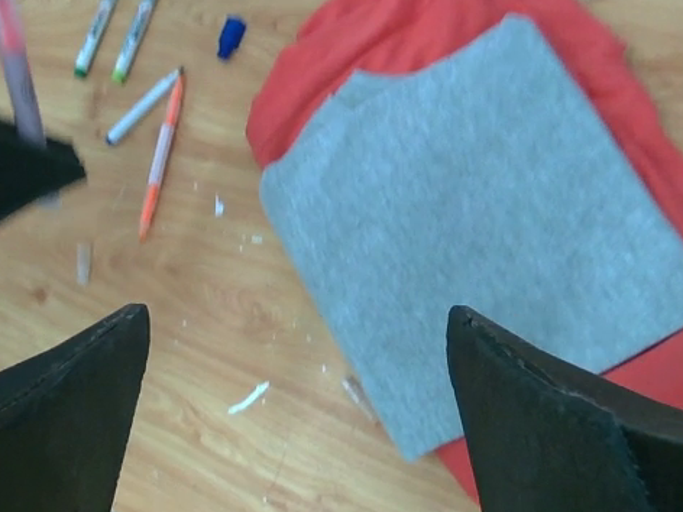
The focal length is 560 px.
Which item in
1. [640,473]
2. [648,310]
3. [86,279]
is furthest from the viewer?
[86,279]

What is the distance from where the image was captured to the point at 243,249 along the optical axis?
0.39 metres

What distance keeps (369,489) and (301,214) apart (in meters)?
0.17

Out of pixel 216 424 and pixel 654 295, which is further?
pixel 216 424

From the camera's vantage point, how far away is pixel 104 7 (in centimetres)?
47.6

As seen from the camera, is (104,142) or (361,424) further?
(104,142)

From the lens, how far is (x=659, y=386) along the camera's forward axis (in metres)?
0.27

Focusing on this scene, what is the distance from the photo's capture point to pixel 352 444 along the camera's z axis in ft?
1.11

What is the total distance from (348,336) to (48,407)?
0.24 m

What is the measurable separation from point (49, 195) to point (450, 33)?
0.25m

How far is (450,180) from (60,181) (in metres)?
0.20

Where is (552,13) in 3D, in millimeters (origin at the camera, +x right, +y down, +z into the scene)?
(123, -142, 333)

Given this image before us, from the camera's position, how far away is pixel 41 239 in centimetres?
45.2

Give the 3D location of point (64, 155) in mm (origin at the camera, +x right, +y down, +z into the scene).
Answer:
(-133, -48, 259)

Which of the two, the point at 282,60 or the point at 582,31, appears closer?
the point at 582,31

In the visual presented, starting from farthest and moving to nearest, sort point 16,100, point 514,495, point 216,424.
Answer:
point 216,424
point 16,100
point 514,495

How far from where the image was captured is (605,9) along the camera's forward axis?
1.140 ft

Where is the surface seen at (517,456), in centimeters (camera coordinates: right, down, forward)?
(3.2, 3.7, 10.6)

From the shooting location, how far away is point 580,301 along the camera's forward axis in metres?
0.28

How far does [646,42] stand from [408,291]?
0.20 m

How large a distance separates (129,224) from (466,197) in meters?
0.26

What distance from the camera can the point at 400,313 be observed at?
31.2cm

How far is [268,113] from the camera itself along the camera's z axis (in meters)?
0.38
